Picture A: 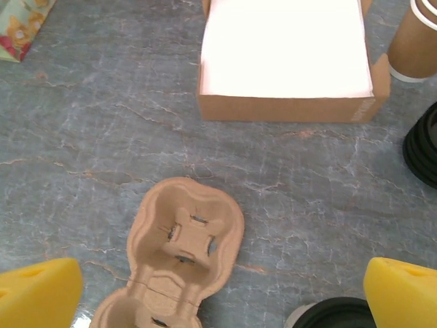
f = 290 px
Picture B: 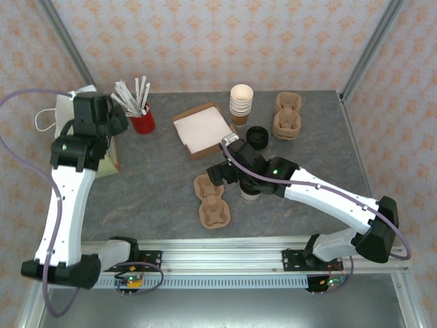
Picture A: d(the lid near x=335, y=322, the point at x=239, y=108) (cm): 23.0
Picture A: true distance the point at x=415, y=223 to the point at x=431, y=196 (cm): 3.8
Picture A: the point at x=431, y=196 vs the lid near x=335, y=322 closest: lid near x=335, y=322
